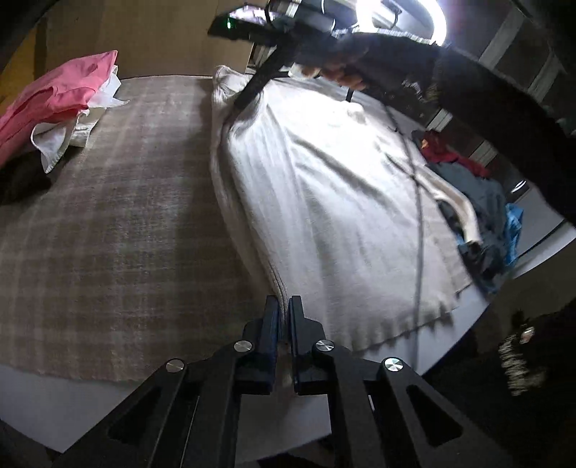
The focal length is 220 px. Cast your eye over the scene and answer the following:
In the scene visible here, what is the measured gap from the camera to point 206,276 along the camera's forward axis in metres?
0.173

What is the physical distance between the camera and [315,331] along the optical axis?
0.092 metres

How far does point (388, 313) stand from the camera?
213 mm

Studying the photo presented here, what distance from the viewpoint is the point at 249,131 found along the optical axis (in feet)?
0.867

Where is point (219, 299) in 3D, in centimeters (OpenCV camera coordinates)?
(-5.2, 4.6, 16.8)

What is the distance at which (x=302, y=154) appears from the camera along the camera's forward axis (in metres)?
0.296

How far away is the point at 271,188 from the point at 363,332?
0.170 meters

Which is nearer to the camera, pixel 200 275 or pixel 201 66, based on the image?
pixel 200 275

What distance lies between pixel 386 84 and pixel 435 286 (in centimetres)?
27.3

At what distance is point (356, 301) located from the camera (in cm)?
20.5

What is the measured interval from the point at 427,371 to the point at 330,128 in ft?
1.408

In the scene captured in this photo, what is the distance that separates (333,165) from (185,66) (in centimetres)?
42.6

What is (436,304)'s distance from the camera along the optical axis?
250 millimetres

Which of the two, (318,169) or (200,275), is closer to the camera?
(200,275)

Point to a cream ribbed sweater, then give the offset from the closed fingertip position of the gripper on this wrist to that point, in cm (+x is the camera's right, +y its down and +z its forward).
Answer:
[324,201], offset (4.6, -8.3, 12.6)

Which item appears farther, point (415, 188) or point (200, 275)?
point (415, 188)

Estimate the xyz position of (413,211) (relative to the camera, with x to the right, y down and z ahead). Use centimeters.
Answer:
(22.7, -5.4, 34.4)

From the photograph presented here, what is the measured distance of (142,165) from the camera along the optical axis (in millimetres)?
202

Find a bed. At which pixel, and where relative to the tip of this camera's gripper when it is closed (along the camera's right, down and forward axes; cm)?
(107, 223), offset (-16.6, -5.2, 2.8)
